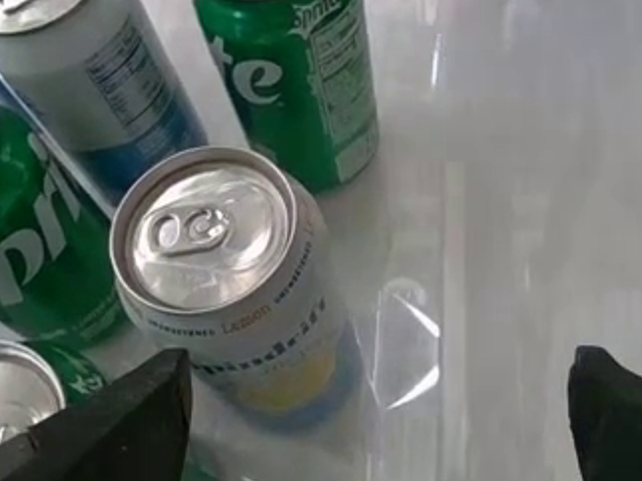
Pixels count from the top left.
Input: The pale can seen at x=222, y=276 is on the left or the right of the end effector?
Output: Should be left.
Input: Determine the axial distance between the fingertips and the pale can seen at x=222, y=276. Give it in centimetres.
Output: 7.0 centimetres more.
